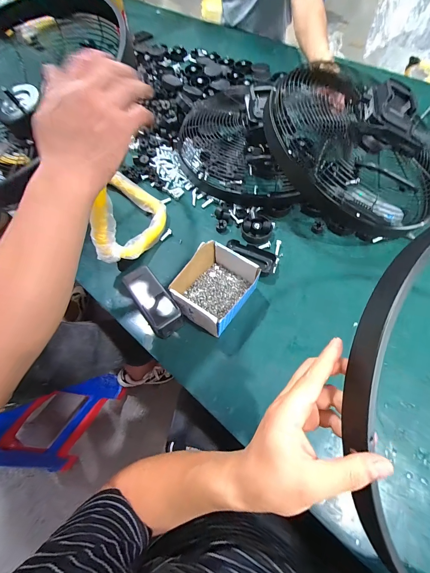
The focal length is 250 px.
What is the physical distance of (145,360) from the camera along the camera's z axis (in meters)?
0.755

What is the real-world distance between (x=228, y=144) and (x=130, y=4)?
3.380ft

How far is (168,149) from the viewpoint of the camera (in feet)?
2.299

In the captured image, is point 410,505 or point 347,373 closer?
point 347,373

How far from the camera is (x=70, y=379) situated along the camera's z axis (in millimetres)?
615

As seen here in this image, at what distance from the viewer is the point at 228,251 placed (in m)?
0.471

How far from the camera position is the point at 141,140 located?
0.692m

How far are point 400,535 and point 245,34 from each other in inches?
58.71

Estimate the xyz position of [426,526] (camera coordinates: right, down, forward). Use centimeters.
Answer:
(27.2, 30.9, 32.6)

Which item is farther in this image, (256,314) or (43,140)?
(256,314)

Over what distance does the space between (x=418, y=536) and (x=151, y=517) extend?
33.5cm

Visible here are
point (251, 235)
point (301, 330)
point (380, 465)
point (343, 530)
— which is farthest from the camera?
point (251, 235)

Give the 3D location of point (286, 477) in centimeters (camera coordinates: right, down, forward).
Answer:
(5.8, 15.4, 20.4)

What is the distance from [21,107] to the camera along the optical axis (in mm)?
427

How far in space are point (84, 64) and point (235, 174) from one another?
0.439 metres

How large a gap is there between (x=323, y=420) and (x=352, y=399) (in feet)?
0.128

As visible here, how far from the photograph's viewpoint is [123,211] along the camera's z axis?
605mm

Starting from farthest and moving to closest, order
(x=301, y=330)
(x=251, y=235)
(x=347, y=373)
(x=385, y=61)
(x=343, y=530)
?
(x=385, y=61) → (x=251, y=235) → (x=301, y=330) → (x=343, y=530) → (x=347, y=373)

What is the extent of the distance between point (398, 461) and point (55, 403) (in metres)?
1.111

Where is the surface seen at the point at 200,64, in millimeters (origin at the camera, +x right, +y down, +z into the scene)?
(-49, -776, 884)

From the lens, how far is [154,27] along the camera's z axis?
41.98 inches

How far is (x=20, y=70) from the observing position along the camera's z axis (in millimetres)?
507

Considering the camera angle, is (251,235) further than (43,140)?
Yes
